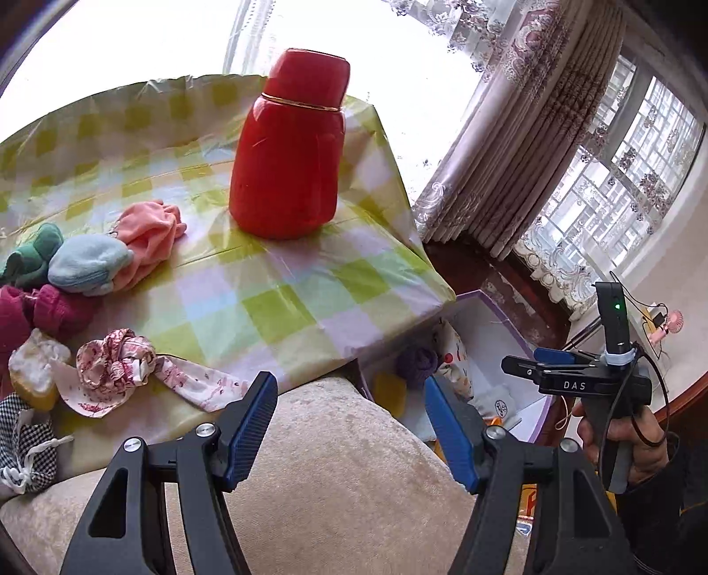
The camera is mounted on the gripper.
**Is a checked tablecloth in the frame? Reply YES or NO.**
YES.

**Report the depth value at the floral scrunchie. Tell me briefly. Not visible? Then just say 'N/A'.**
Depth: 14 centimetres.

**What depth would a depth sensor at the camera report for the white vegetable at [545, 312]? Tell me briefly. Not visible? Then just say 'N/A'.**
N/A

